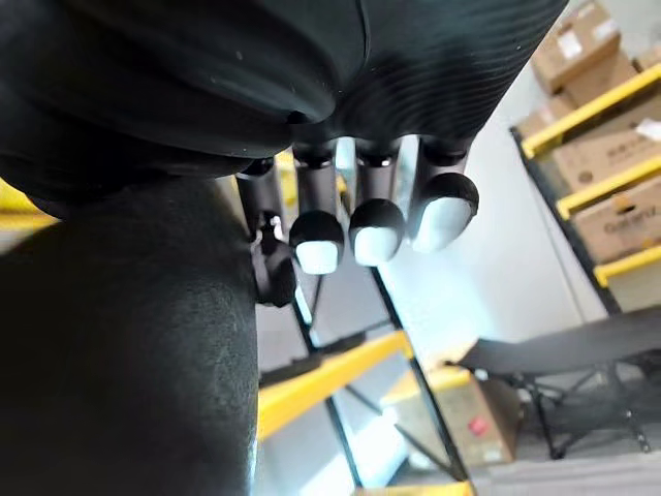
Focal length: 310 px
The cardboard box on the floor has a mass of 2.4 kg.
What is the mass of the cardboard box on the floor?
2.4 kg
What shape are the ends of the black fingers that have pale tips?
Rounded
Give me the range from the camera to the spot at x=125, y=362.
2.3 inches
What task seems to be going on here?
Unclear; no object is clearly being handled
How far is the spot at x=125, y=362 located from the point at x=162, y=436?
0.8 inches
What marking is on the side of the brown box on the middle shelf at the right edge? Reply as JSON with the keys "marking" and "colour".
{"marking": "printed lettering", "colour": "dark"}
